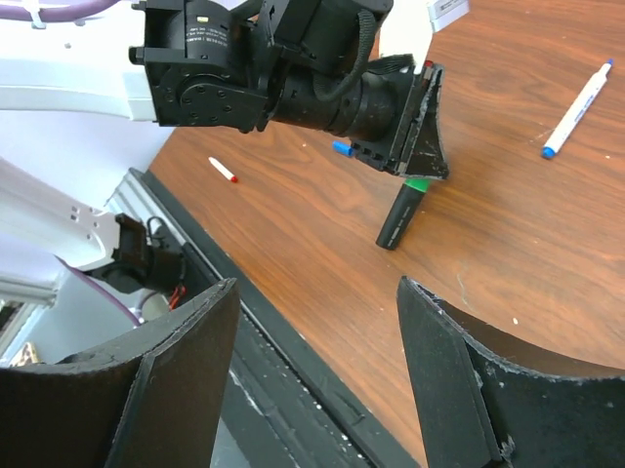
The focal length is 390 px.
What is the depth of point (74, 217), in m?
0.414
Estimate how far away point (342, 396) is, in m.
0.414
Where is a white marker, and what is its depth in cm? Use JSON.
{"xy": [598, 80], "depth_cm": 37.2}
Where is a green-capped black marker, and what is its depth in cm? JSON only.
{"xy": [413, 189], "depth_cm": 40.0}
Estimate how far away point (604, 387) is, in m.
0.044
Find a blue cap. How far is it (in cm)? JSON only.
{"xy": [339, 146], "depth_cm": 50.5}
